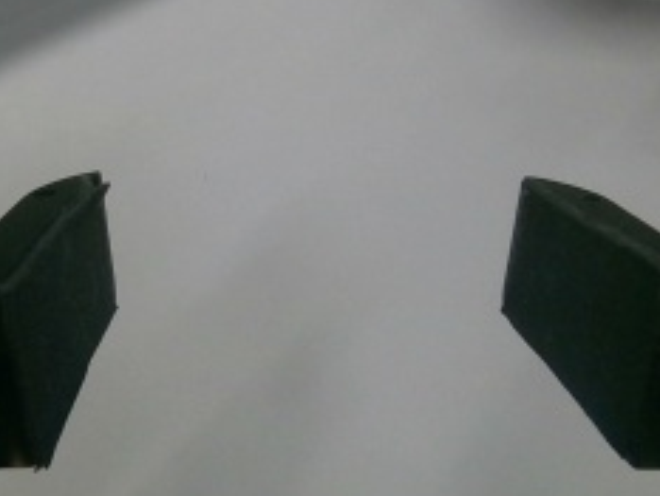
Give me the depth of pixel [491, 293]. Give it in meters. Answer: 0.214
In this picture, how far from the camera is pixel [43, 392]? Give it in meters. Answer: 0.081
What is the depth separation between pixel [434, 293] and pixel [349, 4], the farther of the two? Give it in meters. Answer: 0.067
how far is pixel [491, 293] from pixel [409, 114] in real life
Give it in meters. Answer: 0.080
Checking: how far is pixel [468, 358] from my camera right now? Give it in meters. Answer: 0.199
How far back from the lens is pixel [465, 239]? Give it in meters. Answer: 0.224
